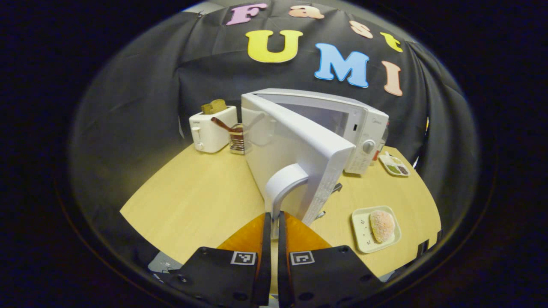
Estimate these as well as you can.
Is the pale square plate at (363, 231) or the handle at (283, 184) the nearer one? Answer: It looks like the handle is nearer.
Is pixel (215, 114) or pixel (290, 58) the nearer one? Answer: It looks like pixel (215, 114) is nearer.
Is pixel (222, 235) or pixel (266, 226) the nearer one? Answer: It looks like pixel (266, 226) is nearer.
